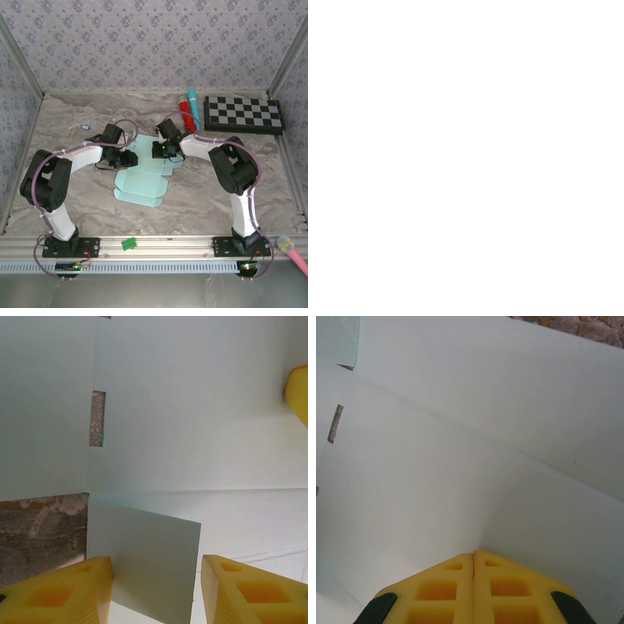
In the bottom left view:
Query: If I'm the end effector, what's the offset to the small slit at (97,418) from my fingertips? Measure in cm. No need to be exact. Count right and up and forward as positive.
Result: [-2, 5, 3]
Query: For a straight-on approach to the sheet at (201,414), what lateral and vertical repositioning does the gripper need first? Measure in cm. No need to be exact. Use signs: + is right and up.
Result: [2, 5]
